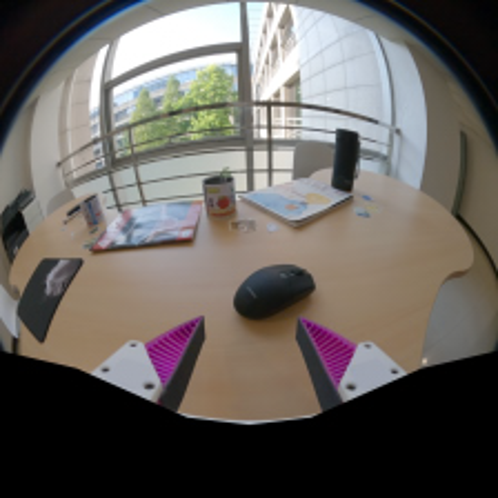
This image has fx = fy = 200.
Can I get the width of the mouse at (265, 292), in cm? That'd be about 5.2 cm.
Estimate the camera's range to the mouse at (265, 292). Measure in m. Estimated at 0.222 m.
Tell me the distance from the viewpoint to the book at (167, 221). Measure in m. The camera is 0.432 m from the book at (167, 221).
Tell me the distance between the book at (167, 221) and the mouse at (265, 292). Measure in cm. It comes to 32.0 cm.
